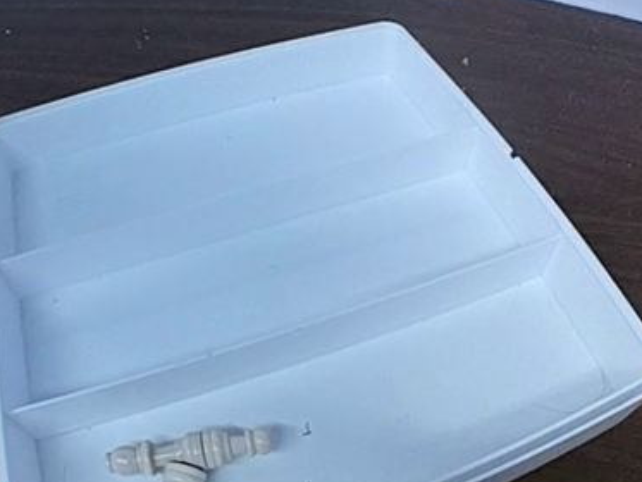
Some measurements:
Looking at this photo, is the point at (x=123, y=278) farther from the camera than the point at (x=19, y=372)?
=> yes
